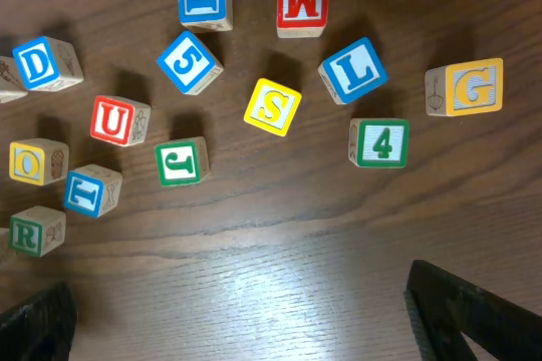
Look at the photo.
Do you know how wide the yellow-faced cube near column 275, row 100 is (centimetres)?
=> About 2.9 cm
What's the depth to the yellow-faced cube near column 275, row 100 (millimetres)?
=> About 209 mm
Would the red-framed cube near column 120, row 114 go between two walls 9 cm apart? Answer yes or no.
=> Yes
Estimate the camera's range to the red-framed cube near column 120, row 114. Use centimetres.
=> About 22.8 cm
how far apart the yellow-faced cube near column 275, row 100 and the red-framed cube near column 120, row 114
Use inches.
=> About 4.2 in
